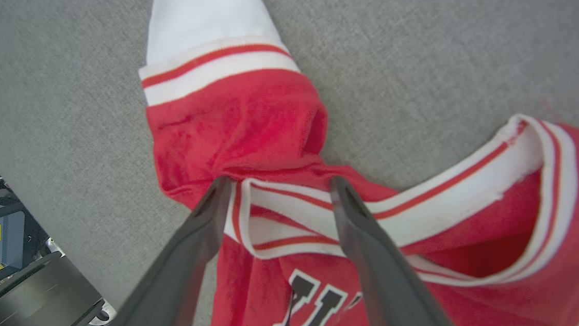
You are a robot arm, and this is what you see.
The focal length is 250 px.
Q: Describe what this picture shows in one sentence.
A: Two dark gripper fingers are positioned over the striped trim of a red and white garment lying on a grey surface, with some dark equipment at the lower left edge.
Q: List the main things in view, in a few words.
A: Red and white garment, gripper fingers, grey surface, dark equipment
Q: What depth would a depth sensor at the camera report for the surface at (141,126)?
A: 13.2 cm
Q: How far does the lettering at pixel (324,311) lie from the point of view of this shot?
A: 12.0 cm
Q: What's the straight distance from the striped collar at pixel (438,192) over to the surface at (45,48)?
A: 22.1 cm
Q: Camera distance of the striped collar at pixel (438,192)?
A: 12.3 cm
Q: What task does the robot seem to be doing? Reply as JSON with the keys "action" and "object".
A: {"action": "gripping or handling", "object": "garment"}
